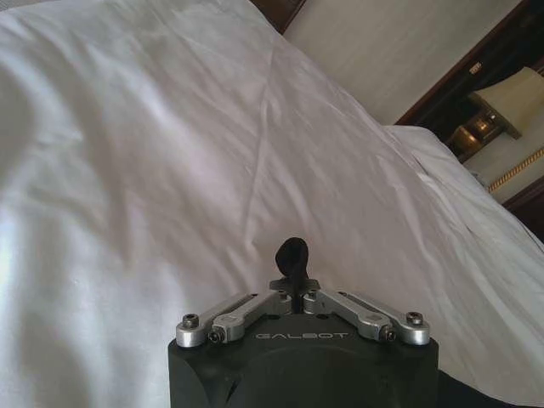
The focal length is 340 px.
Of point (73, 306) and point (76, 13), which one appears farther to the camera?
point (76, 13)

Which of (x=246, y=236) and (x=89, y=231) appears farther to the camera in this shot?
(x=246, y=236)

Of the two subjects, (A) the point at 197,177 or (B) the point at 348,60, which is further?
(B) the point at 348,60

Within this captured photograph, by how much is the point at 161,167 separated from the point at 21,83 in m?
0.118

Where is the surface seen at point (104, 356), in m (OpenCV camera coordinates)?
(-0.085, 0.074, 0.167)

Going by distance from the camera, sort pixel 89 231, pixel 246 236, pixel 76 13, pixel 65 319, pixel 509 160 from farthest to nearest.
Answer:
pixel 509 160, pixel 76 13, pixel 246 236, pixel 89 231, pixel 65 319

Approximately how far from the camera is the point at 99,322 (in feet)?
0.578

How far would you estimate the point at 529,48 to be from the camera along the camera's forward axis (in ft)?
9.711

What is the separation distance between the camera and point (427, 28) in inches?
120.44

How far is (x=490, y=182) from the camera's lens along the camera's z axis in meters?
2.265

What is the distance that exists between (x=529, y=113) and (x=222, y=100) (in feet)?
7.809

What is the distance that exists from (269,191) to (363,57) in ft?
10.779

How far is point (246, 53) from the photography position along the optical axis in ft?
2.329

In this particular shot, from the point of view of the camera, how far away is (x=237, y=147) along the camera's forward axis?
390 mm

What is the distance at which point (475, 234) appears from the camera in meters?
1.041

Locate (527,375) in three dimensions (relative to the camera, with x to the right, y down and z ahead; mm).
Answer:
(438, 288, 575)

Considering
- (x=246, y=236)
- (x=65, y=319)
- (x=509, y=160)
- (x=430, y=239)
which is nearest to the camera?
(x=65, y=319)

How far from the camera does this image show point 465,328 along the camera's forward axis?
0.541m

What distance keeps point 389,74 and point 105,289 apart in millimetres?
3620

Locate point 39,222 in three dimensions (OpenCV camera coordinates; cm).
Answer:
(-13.5, 0.8, 19.1)

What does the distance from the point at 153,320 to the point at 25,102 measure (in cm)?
18.7

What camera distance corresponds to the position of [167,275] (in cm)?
21.9

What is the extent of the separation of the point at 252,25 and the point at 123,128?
812mm
